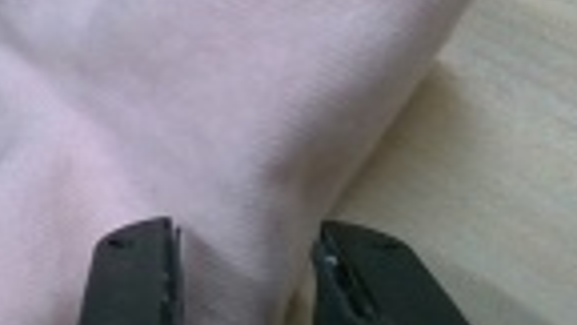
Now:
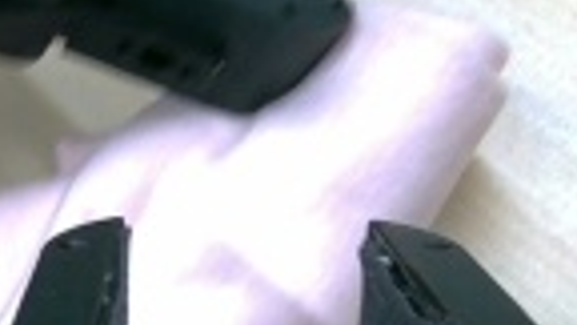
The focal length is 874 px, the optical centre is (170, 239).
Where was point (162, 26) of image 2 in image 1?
moved
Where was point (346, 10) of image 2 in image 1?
moved
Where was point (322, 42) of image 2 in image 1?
moved
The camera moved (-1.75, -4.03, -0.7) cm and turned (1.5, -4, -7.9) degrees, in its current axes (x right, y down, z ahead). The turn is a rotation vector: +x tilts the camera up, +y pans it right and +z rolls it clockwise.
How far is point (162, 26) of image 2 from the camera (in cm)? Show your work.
In image 1: it moved, so can't triangulate
Estimated depth: about 12.9 cm
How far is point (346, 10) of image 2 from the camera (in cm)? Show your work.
In image 1: it moved, so can't triangulate
Estimated depth: about 13.4 cm
